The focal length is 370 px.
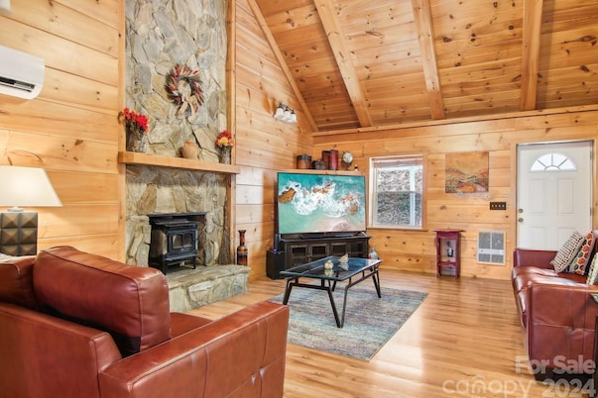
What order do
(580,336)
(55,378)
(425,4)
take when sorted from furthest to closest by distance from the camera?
(425,4), (580,336), (55,378)

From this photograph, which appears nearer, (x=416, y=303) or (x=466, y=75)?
(x=416, y=303)

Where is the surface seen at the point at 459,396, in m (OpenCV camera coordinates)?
(0.94, 1.15, 2.16)

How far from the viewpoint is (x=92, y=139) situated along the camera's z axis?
3.22 m

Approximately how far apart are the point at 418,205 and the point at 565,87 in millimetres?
2529

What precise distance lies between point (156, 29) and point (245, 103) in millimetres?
1536

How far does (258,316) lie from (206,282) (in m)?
2.56

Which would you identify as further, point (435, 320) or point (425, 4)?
point (425, 4)

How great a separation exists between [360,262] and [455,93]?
10.4 feet

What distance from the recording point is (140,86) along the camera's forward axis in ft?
12.2

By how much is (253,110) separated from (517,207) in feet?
13.2

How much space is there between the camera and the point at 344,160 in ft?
21.2

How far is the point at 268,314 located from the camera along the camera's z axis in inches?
64.4

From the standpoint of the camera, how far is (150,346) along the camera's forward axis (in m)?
1.27

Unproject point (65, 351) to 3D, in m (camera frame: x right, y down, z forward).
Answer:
(-0.76, 0.50, 1.22)

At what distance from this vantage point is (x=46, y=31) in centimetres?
289

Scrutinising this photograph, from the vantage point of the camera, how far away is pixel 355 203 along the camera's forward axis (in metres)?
6.11

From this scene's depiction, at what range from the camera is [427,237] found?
233 inches

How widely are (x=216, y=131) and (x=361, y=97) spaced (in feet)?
8.16

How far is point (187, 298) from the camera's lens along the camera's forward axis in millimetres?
3757

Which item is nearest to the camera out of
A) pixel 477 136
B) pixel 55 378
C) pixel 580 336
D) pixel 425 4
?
pixel 55 378

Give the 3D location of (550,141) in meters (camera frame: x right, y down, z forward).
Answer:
(3.46, -0.80, 5.12)

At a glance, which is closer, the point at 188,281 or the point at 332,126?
the point at 188,281
